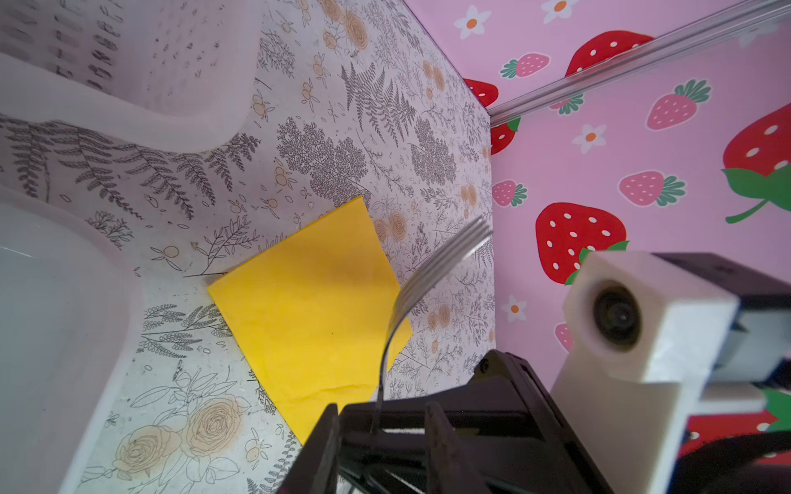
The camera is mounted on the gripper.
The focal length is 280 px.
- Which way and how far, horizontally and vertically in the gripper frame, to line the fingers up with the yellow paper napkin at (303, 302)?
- Go 3.0 inches left and 2.7 inches down.
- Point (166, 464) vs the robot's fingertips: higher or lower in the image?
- In the image, point (166, 464) appears lower than the robot's fingertips.
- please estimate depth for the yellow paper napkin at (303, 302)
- It's roughly 10.7 inches from the lens.
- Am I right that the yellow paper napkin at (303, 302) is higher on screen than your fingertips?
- Yes.
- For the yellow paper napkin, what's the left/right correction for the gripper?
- 3.0 inches left, approximately.
